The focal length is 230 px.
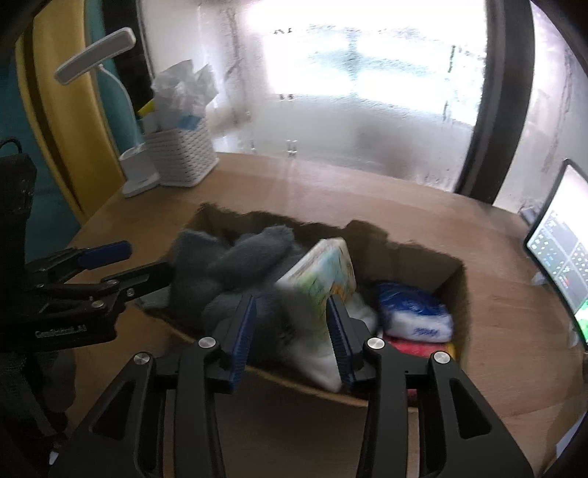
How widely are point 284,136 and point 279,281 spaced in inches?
15.01

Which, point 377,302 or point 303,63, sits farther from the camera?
point 303,63

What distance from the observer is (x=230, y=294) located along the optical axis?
0.148 m

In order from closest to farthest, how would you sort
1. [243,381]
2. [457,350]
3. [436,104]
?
[457,350] → [243,381] → [436,104]

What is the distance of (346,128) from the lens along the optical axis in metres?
0.374

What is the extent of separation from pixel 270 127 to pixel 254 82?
103mm

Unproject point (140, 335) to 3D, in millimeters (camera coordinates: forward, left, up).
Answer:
(192, 166, -104)

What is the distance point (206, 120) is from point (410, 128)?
0.356m

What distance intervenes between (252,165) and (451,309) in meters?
0.373

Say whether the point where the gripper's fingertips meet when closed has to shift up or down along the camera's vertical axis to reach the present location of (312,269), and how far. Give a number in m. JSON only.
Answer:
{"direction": "up", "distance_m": 0.020}

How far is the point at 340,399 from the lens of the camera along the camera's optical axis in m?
0.101

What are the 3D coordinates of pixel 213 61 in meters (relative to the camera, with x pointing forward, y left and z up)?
(0.330, 0.158, 0.363)

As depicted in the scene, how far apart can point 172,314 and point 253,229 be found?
0.106 meters

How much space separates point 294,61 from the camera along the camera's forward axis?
30.2 cm

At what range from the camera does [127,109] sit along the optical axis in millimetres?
361

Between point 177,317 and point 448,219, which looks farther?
point 448,219

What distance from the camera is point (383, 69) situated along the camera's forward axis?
0.264 metres

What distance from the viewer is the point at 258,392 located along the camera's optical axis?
15.8 centimetres

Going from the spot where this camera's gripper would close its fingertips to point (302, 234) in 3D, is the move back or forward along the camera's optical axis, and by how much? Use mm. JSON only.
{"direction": "forward", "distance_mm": 63}

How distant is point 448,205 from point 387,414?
1.143 ft

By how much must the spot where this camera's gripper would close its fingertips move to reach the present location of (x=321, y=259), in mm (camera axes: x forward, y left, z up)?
(15, -18, 25)

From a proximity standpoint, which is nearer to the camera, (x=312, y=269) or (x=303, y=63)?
(x=312, y=269)

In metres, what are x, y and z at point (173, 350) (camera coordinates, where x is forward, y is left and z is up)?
(0.183, 0.117, -0.108)

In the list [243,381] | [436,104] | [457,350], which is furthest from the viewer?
[436,104]

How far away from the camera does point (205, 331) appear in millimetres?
138

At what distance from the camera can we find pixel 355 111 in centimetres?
34.3

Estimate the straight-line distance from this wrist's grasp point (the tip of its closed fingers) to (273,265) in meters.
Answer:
0.043
